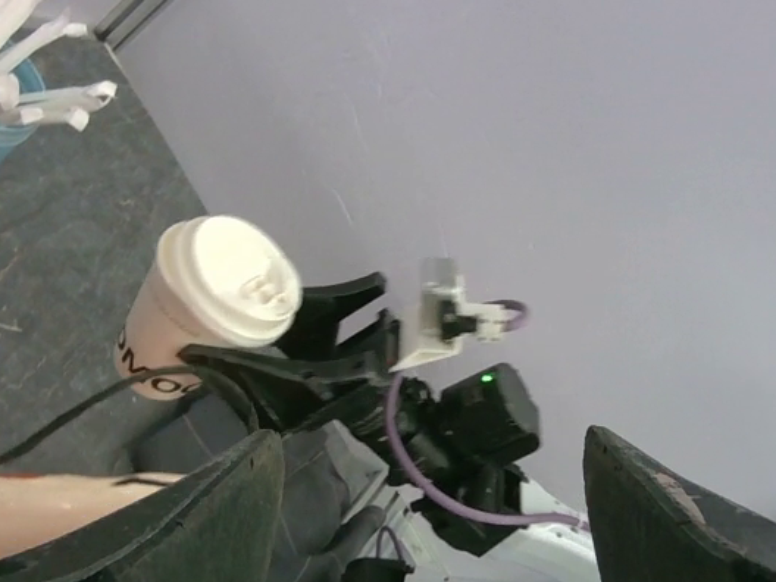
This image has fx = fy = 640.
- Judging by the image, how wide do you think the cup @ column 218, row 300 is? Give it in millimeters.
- 102 millimeters
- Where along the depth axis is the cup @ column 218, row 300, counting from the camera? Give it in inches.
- 14.5 inches
